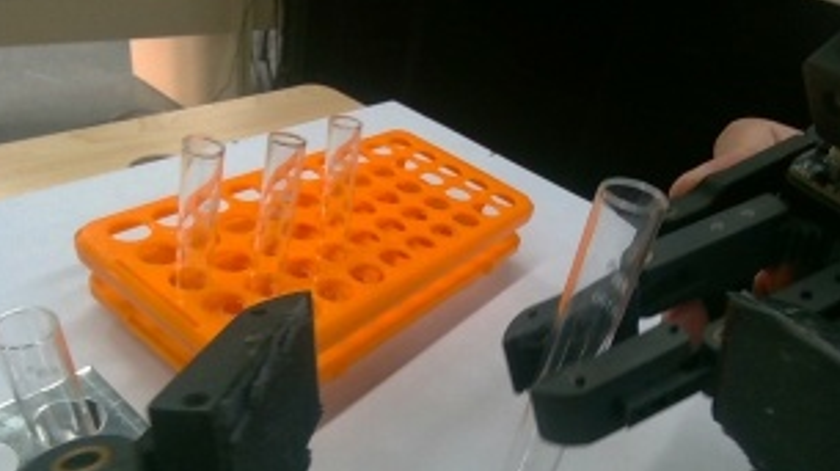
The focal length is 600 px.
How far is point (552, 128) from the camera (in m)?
1.176
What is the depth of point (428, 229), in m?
0.343
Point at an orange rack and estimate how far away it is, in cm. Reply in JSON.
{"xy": [439, 216], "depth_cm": 35.6}
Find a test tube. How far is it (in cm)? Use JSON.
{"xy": [26, 334], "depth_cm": 14.2}
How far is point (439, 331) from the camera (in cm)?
35.2
